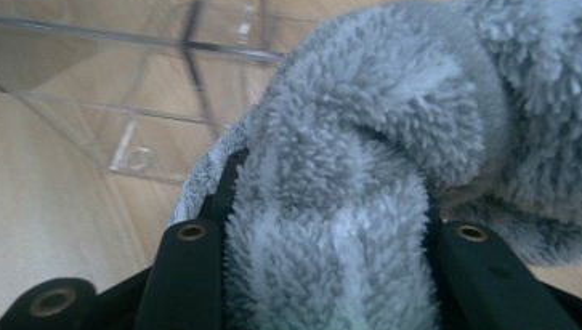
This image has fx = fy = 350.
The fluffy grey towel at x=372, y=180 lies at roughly 70 millimetres from the camera.
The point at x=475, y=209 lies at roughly 90 millimetres from the camera.
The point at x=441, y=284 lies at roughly 69 millimetres from the camera.
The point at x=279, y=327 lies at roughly 65 millimetres from the camera.
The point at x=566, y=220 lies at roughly 80 millimetres from the camera.
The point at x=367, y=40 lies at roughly 70 millimetres from the camera.
